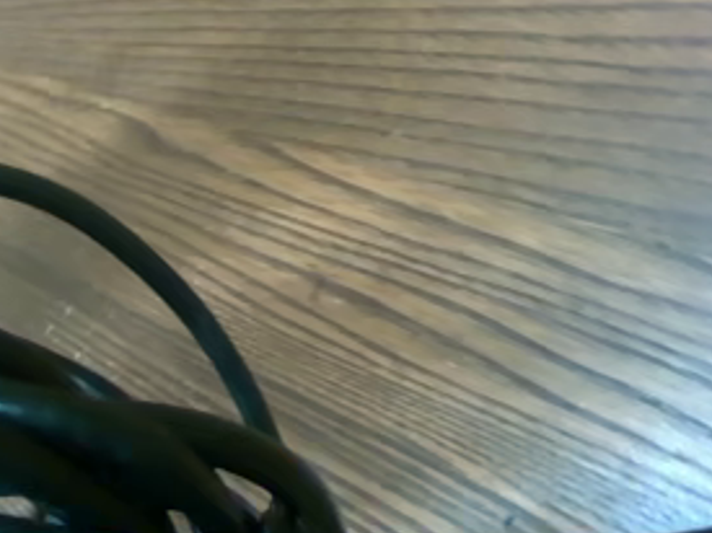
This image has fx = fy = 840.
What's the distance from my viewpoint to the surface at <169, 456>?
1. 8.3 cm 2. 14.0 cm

1. 8.3 cm

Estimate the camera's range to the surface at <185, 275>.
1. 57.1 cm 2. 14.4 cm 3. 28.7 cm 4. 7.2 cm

3. 28.7 cm

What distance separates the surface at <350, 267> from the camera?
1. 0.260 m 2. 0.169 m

1. 0.260 m

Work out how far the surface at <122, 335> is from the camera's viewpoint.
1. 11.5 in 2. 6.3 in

1. 11.5 in

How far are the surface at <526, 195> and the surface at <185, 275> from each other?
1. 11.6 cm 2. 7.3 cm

1. 11.6 cm

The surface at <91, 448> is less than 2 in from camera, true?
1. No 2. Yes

1. No

